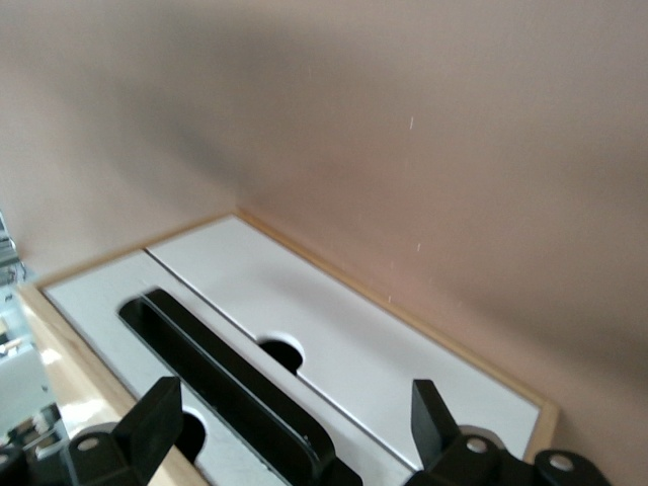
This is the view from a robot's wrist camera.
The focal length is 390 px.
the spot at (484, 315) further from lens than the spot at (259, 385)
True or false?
True.

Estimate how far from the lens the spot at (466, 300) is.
Its depth is about 28.8 cm.

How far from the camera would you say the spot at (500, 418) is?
That's 25.6 cm.

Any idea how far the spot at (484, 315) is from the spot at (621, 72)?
16.7 cm or so.

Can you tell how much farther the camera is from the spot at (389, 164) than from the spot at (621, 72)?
By about 9.9 cm.

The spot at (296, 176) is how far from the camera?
About 35.1 cm.

